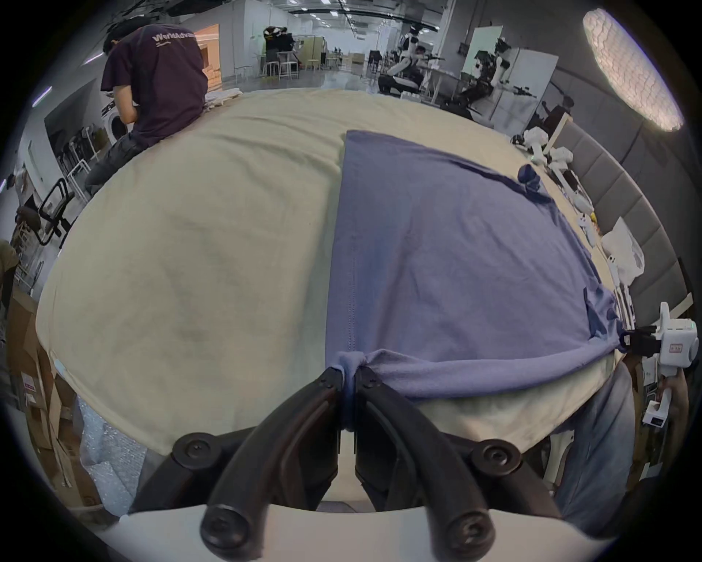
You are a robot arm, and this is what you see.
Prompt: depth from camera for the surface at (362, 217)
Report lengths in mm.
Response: 226 mm

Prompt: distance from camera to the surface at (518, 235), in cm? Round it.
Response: 27 cm

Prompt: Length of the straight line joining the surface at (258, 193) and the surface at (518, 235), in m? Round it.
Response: 0.40 m

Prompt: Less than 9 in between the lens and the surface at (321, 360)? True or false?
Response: true

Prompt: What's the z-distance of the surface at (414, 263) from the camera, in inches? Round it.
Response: 8 in

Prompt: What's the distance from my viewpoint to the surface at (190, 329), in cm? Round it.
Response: 14 cm

